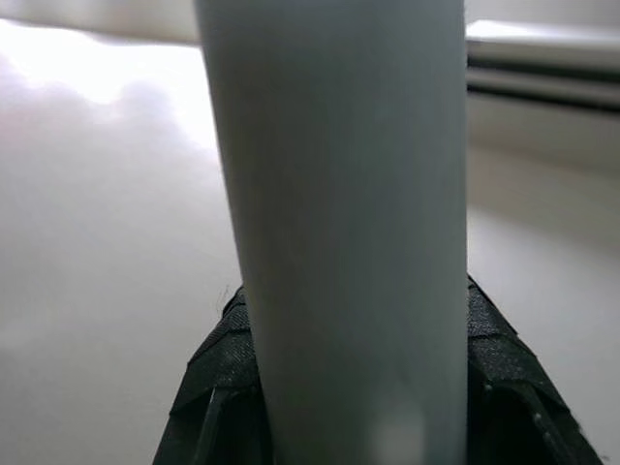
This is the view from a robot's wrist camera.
**Question:** What's the camera depth reading for point (233,355) (metres)?
**Answer:** 0.066

**Question:** Estimate depth: point (225,337). Measure in metres.
**Answer:** 0.070

**Question:** How far away does point (228,336) sit from the point where this was shot (metres)?
**Answer:** 0.070

**Question:** What is the distance between the camera and point (447,425) (metres)?
**Answer:** 0.062

**Question:** What's the z-distance of point (472,353) from the camera (metres)?
**Answer:** 0.064

**Question:** How far is point (307,434) from where the picture was taken (metres)?
**Answer:** 0.061

**Question:** What depth would a depth sensor at the camera report for point (274,420) (metres)?
**Answer:** 0.063

